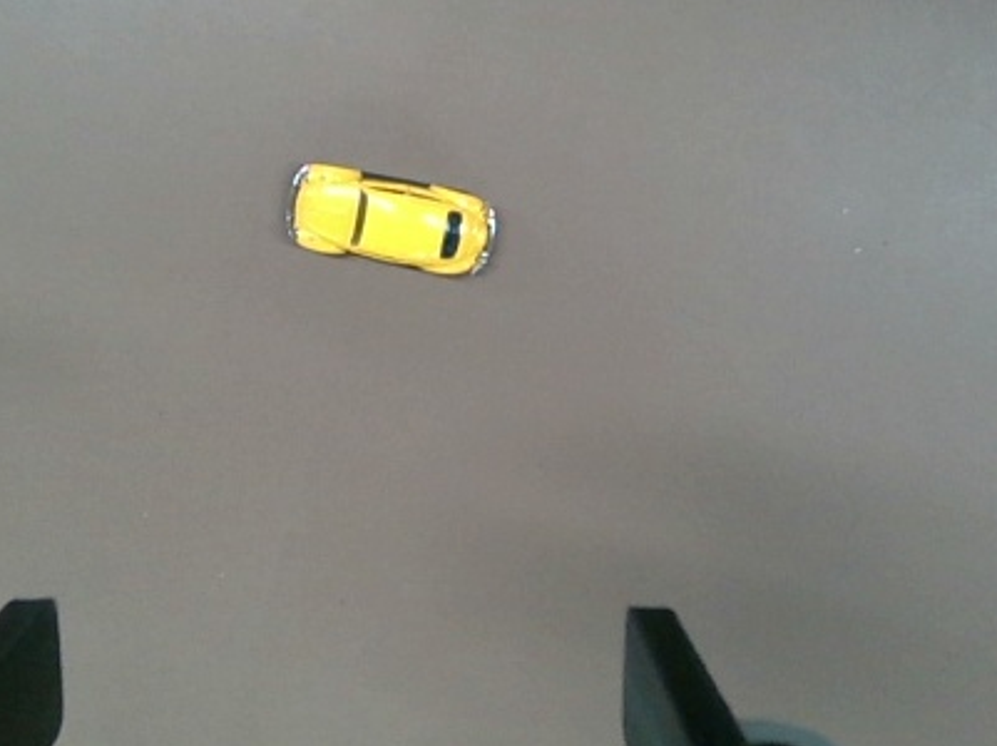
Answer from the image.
To line up on the car, the camera view shows the gripper should go up.
The side offset from the fingertips to the car works out to 0.4 centimeters right.
